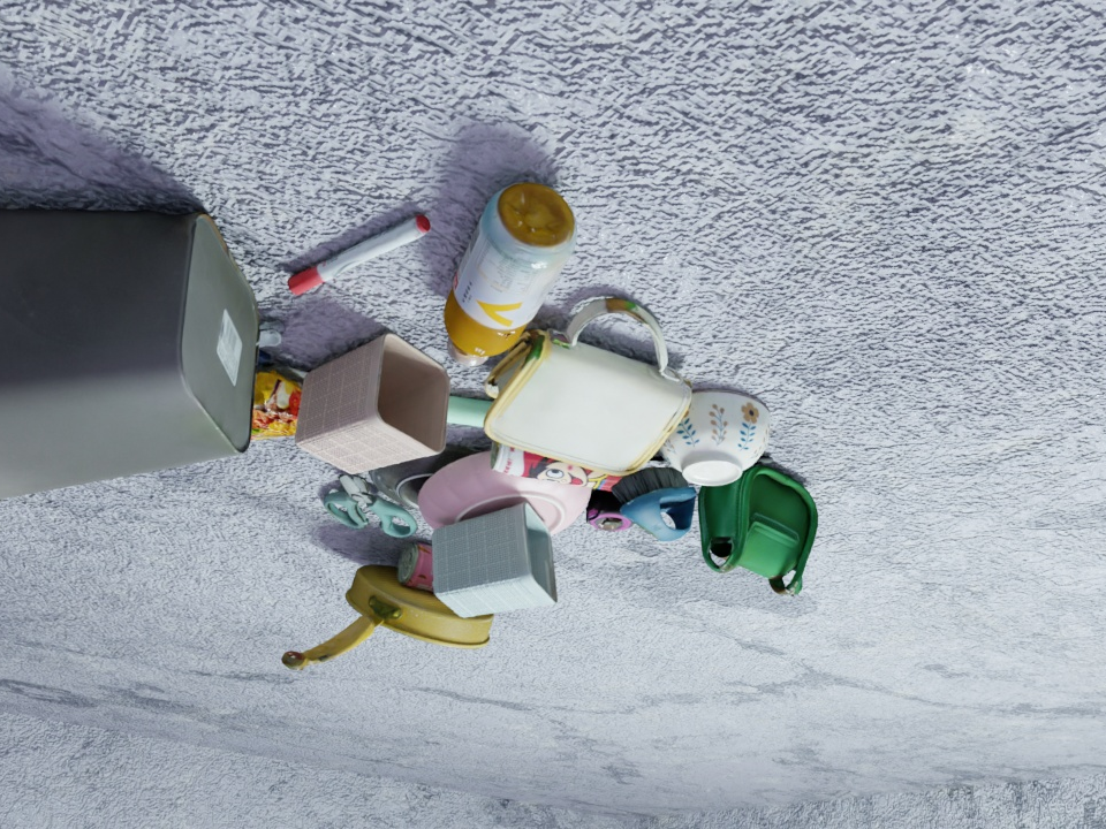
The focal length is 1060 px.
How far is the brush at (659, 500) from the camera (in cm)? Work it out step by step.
Edges: (612, 493), (697, 493)
Real size across the view: about 8.3 cm
Size in pixels = 697 - 612 = 85 px
Depth = focal length * real size / size in pixels = 1060 * 8.3 / 85 = 103.5 cm
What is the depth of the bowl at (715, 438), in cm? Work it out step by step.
Edges: (663, 445), (767, 445)
Real size across the view: about 9.9 cm
Size in pixels = 767 - 663 = 104 px
Depth = focal length * real size / size in pixels = 1060 * 9.9 / 104 = 100.9 cm
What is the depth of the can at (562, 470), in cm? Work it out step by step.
Edges: (492, 455), (612, 489)
Real size across the view: about 12.5 cm
Size in pixels = sqrt((612 - 492)^2 + (489 - 455)^2) = 125 px
Depth = focal length * real size / size in pixels = 1060 * 12.5 / 125 = 106.0 cm
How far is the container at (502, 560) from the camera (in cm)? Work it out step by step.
Edges: (433, 561), (554, 561)
Real size across the view: about 12.8 cm
Size in pixels = 554 - 433 = 121 px
Depth = focal length * real size / size in pixels = 1060 * 12.8 / 121 = 112.1 cm
